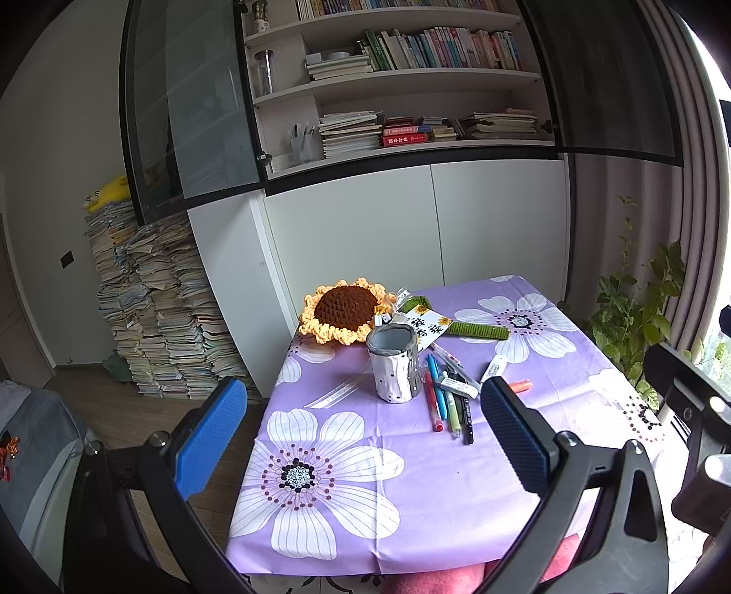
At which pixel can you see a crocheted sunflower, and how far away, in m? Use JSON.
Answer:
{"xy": [345, 310], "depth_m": 0.547}

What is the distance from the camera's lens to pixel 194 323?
1.030 meters

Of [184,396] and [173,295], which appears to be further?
[184,396]

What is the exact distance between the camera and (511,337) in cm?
47.1

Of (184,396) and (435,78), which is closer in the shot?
(435,78)

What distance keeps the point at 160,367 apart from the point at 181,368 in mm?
170

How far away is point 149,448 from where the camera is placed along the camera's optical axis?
2.21 inches

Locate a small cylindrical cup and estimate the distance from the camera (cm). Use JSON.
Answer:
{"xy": [394, 363], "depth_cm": 35.8}

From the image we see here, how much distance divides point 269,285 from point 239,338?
26.1 centimetres

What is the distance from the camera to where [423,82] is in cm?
75.4

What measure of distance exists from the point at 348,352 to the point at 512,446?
46.3 centimetres

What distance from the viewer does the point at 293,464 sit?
0.315 meters

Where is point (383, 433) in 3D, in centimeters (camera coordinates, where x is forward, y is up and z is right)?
(34.6, -18.1, 2.2)

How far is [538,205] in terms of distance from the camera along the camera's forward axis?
807 mm

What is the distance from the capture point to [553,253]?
885 millimetres

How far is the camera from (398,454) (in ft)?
1.021

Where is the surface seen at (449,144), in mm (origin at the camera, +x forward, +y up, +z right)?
(748, 477, 255)

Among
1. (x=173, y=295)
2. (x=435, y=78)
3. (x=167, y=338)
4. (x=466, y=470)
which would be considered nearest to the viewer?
(x=466, y=470)

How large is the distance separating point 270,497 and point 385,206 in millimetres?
782
